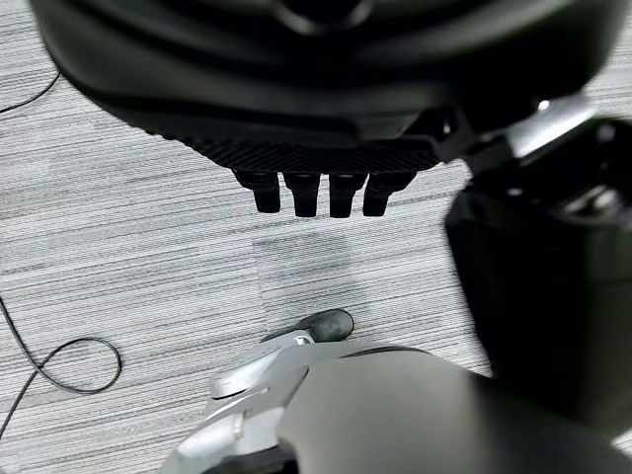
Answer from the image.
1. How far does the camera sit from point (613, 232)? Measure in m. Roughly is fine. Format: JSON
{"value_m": 0.06}
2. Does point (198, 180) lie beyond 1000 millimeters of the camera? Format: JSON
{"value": false}
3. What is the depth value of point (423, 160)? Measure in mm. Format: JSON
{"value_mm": 62}
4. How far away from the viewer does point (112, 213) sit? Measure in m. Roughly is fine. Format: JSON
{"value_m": 0.59}
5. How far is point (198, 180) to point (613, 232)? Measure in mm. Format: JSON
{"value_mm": 659}
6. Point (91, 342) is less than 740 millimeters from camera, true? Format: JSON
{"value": true}
